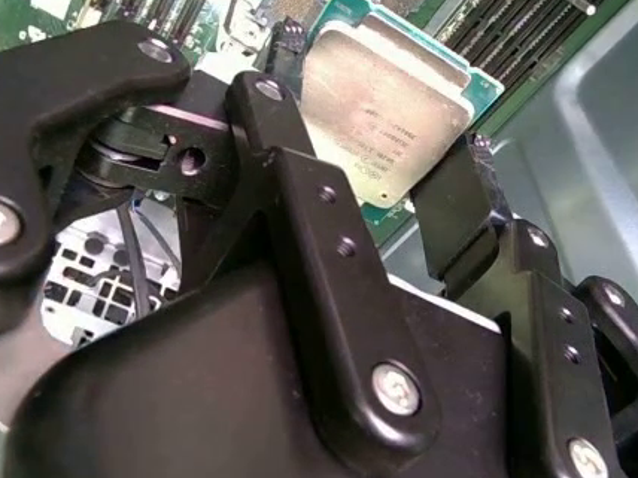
Distance of pixel 100,100 from camera < 12 cm? Answer: Yes
How much distance separates the camera from pixel 605,130? Answer: About 20.9 cm
depth from camera for pixel 54,375 Answer: About 6.1 cm
Which of pixel 285,216 and pixel 197,27 is at the greater distance from the camera? Answer: Pixel 197,27
